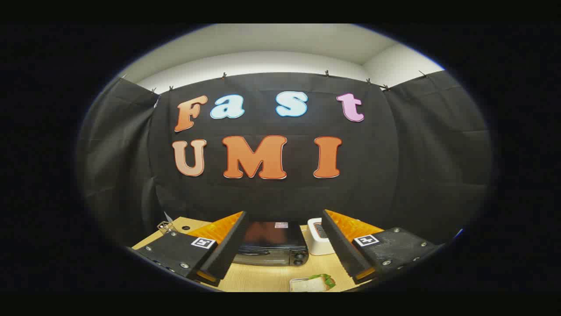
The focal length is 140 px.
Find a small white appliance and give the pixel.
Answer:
(319, 239)

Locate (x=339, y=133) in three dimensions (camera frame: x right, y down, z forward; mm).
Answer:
(320, -203, 770)

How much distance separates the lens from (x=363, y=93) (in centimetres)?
78.8

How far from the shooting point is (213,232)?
0.093 m

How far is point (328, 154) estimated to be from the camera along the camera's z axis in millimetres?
768

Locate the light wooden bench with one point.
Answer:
(263,278)

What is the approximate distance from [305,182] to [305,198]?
0.349ft

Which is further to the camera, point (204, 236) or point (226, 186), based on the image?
point (226, 186)

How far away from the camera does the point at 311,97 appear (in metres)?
0.765

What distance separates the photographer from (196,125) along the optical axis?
2.473 ft

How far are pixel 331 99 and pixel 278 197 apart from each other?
74.4 centimetres

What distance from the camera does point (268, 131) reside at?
2.490ft

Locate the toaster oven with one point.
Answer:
[271, 245]

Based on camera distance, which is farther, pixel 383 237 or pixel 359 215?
pixel 359 215

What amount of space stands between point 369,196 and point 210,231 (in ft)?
2.996

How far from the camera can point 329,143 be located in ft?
2.516

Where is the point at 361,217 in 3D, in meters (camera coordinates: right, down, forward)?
(0.507, 0.395, 0.772)

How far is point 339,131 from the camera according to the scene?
0.770 metres

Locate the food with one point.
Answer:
(313, 283)

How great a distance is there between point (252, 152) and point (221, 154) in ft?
0.621
